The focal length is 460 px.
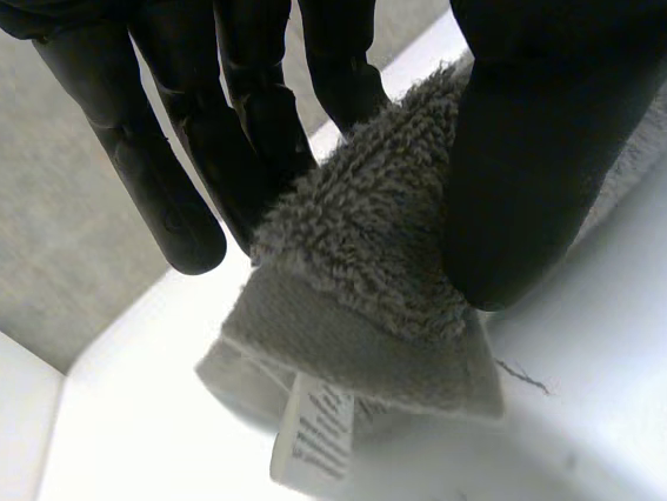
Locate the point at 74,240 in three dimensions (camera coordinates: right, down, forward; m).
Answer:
(-0.349, -0.014, 0.609)

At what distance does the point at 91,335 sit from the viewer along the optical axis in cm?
63.8

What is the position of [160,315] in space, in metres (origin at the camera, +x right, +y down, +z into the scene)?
(-0.208, 0.078, 0.543)

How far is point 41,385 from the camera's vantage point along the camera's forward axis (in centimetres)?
55.7

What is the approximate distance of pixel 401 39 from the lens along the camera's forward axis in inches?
29.25

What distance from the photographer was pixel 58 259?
60.5 centimetres

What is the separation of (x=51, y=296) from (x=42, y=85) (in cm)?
27.3

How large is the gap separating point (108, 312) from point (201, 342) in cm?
29.0

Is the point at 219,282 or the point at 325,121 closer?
the point at 219,282

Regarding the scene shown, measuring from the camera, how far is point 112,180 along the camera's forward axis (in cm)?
61.3

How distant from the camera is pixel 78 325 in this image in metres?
0.631

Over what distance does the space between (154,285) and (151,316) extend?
9.7 cm

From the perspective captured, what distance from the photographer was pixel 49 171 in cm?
58.0

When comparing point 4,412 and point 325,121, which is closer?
point 4,412

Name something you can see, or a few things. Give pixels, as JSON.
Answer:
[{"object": "white label", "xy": [314, 433]}]

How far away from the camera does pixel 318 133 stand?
27.73 inches

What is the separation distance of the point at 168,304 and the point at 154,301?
0.167 ft
